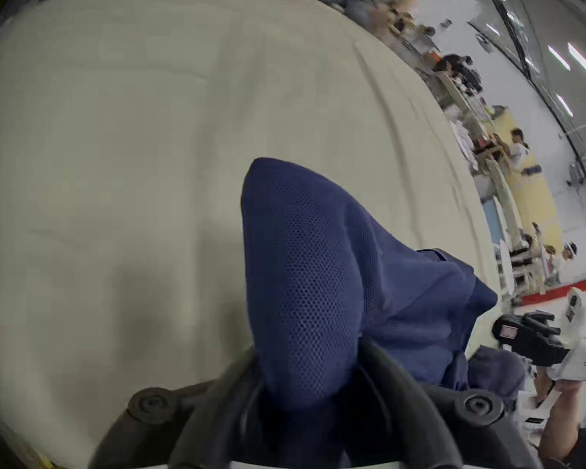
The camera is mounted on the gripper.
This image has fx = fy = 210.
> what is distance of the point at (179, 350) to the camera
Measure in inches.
4.3 in
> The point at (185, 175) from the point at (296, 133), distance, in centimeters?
11.5 cm
